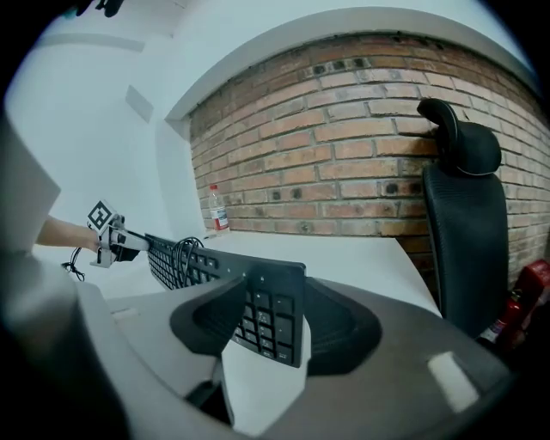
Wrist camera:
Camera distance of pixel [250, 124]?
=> about 43.8 centimeters
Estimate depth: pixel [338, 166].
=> about 34.9 centimeters
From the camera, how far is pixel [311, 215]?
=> about 42.4 centimeters
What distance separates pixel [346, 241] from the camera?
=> about 35.7 centimeters
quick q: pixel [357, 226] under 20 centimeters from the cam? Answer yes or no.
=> no
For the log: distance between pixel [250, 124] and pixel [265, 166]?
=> about 18.5 centimeters
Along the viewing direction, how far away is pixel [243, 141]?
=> about 47.0 centimeters
